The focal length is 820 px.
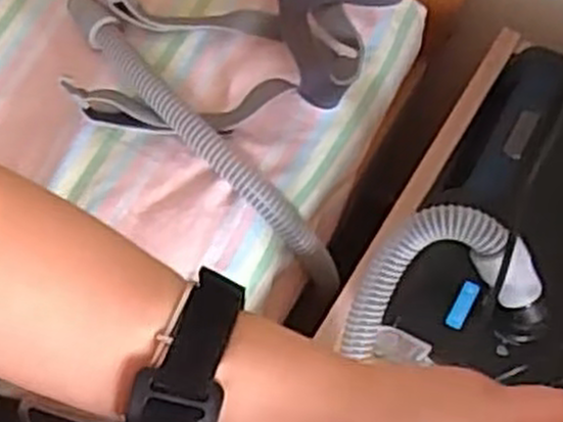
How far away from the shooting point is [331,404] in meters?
0.322

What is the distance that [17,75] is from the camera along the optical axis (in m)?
0.754

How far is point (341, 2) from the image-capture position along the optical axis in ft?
2.332

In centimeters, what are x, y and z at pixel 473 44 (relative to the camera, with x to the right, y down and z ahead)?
(17.6, -15.6, 86.4)

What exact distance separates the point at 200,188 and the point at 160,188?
0.034 metres

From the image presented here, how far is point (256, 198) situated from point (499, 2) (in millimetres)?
309

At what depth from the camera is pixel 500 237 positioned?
0.557 m

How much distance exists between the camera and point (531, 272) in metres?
0.565

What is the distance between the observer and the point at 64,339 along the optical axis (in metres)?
0.310

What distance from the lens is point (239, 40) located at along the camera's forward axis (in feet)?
2.324

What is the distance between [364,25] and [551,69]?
15.1 cm

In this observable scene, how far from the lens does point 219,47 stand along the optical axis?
0.708 m

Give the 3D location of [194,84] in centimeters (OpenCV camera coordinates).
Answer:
(-7.8, -10.6, 70.5)

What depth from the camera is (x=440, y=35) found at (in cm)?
82.3

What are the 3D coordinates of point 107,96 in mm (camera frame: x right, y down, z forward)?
(-147, -95, 679)
